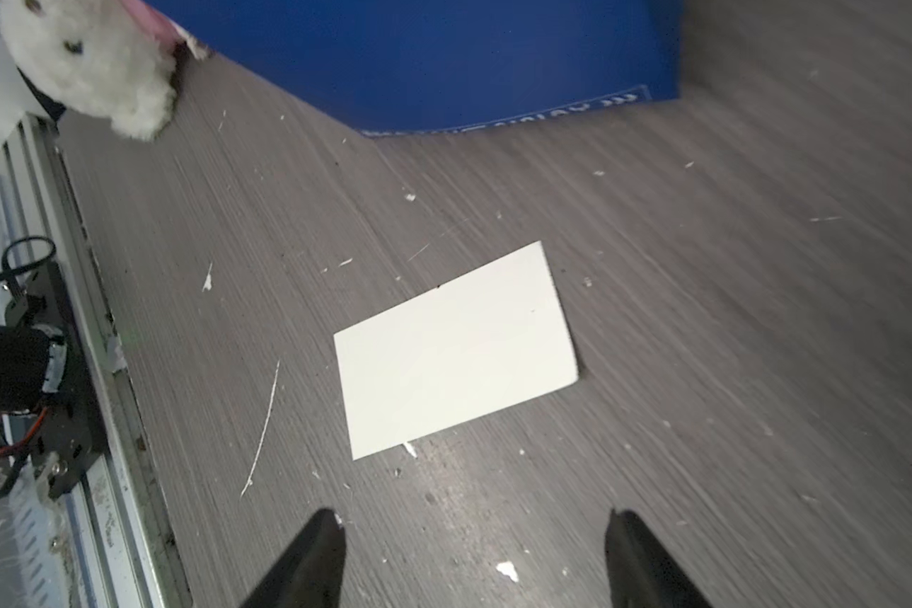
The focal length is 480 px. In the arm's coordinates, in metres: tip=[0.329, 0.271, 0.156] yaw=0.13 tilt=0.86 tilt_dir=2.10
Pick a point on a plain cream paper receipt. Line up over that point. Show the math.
Plain cream paper receipt: at (468, 350)
Going straight down, the gripper lands at: (614, 475)
Offset right in the image: about -0.072 m
Offset up in the image: about 0.055 m
Image right, in the arm's axes = (cos(yaw), sin(yaw)) = (cos(0.13), sin(0.13)) = (0.992, 0.130)
Image up, in the arm's axes = (-sin(yaw), cos(yaw)) = (-0.130, 0.992)
Move = offset right * image right + offset up * image up = -0.072 * (0.992, 0.130) + 0.055 * (-0.130, 0.992) = (-0.079, 0.045) m
New position = tip + move = (0.329, 0.271) + (-0.079, 0.045) = (0.250, 0.316) m
Length of the move = sqrt((-0.079)^2 + 0.045^2) = 0.091 m
Lined up already (within 0.02 m)? 0.091 >= 0.02, so no
